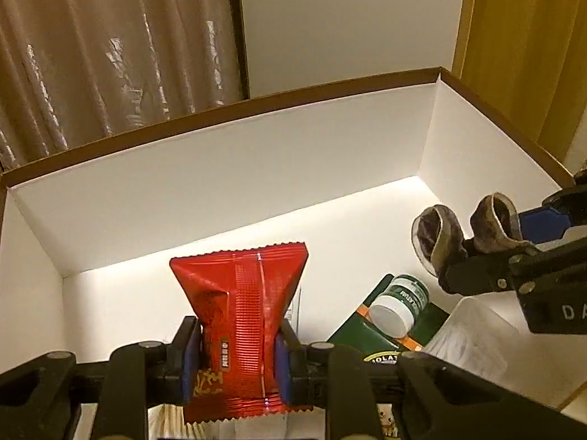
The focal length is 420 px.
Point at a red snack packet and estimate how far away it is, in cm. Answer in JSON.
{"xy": [238, 293], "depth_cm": 14.0}
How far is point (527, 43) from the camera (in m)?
0.45
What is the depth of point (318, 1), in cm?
70.4
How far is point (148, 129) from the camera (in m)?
0.26
